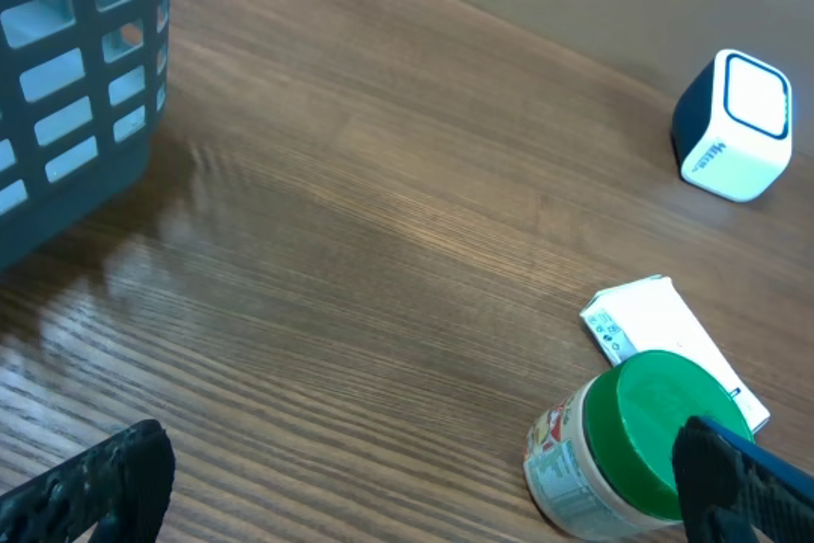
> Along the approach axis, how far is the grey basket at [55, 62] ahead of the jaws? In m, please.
The grey basket at [55, 62] lies ahead of the gripper tips, along the gripper axis, by 0.119 m.
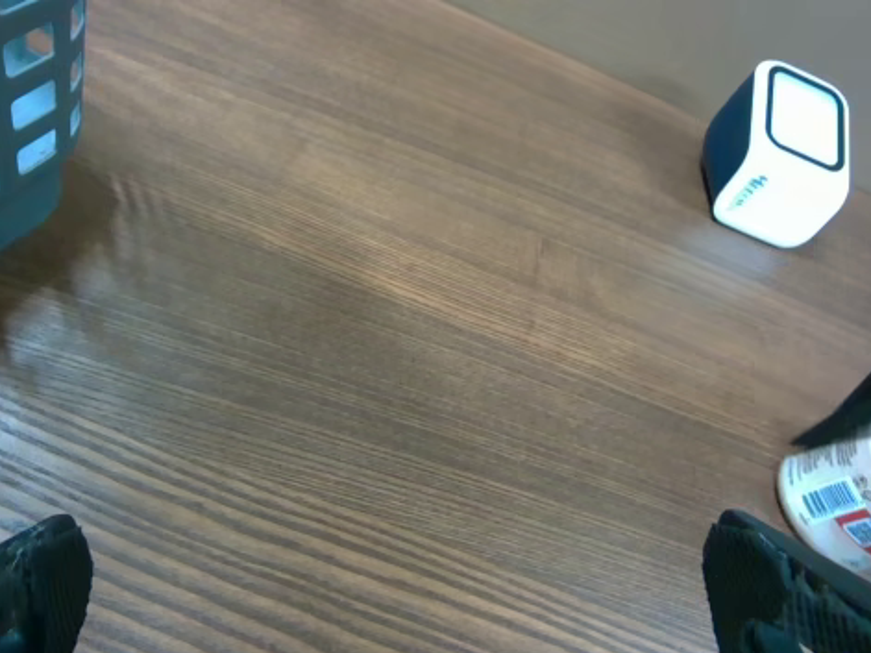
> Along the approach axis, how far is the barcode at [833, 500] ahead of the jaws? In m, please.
The barcode at [833, 500] lies ahead of the gripper tips, along the gripper axis, by 0.156 m.
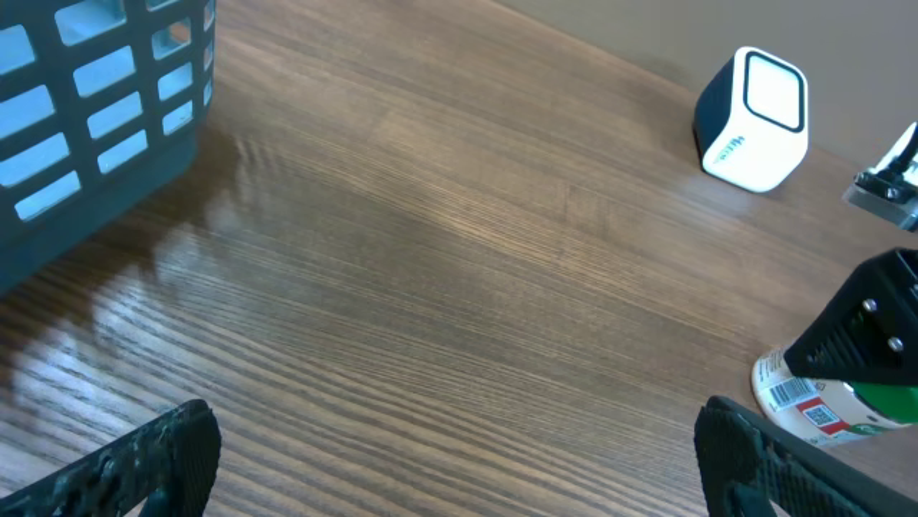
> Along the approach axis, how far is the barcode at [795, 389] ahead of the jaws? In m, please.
The barcode at [795, 389] lies ahead of the gripper tips, along the gripper axis, by 0.157 m.
